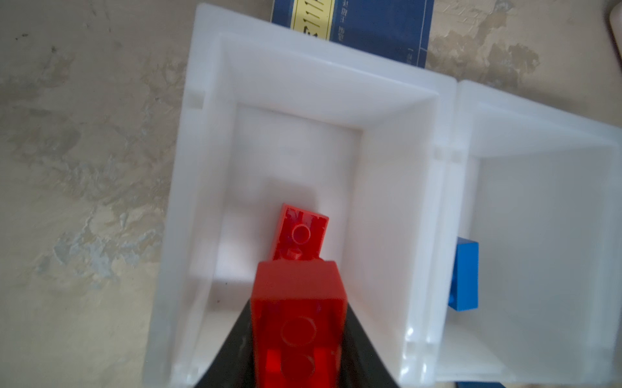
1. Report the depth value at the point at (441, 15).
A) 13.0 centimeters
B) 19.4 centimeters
B
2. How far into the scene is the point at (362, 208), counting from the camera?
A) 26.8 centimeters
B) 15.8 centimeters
B
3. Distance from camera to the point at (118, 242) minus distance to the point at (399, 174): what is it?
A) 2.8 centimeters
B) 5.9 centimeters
A
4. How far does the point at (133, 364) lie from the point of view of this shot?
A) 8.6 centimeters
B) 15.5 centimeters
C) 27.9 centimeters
B
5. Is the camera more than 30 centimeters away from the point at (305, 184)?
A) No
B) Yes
A
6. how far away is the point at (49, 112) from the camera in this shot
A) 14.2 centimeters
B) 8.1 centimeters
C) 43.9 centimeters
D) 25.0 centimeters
A
